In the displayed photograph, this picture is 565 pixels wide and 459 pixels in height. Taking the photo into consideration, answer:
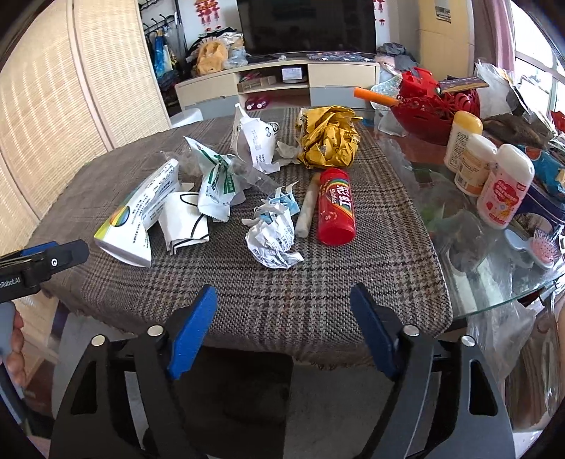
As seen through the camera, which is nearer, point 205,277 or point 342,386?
point 205,277

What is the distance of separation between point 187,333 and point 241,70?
1.617 m

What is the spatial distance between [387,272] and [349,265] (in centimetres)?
3.5

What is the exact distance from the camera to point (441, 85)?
0.889ft

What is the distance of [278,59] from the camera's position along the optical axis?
4.164 feet

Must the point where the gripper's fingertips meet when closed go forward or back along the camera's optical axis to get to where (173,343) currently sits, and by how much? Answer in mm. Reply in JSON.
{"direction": "back", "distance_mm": 65}

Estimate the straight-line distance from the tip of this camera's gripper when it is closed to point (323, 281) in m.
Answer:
0.058

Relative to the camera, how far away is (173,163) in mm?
239

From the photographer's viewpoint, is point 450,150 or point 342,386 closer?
point 450,150

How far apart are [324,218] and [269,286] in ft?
0.249

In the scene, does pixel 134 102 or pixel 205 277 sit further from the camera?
pixel 134 102

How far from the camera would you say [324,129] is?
250 mm

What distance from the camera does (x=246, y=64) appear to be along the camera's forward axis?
1184 millimetres

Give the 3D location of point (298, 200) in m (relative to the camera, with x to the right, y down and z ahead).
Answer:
(0.019, -0.036, 0.248)

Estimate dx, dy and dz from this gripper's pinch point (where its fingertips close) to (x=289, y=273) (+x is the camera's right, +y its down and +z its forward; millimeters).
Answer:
(5, -1, 57)

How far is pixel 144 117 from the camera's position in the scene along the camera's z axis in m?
0.878

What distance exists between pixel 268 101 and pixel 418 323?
1768 millimetres

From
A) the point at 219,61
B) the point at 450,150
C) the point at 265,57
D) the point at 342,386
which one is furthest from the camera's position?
the point at 265,57

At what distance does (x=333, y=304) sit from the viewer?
0.161m

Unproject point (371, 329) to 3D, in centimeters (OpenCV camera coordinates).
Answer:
(3.7, 4.1, 7.9)

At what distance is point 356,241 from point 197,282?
0.509 feet

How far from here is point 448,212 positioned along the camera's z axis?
275 millimetres

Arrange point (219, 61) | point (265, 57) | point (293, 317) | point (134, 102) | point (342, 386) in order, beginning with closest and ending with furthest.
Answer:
point (293, 317), point (342, 386), point (134, 102), point (219, 61), point (265, 57)

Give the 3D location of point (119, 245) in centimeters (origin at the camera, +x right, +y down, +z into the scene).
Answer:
(-16.5, 1.3, 17.5)

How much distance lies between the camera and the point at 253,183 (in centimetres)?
23.8

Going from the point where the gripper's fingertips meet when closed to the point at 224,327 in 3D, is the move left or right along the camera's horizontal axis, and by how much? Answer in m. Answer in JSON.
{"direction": "left", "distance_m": 0.047}

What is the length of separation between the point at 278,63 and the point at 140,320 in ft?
5.163
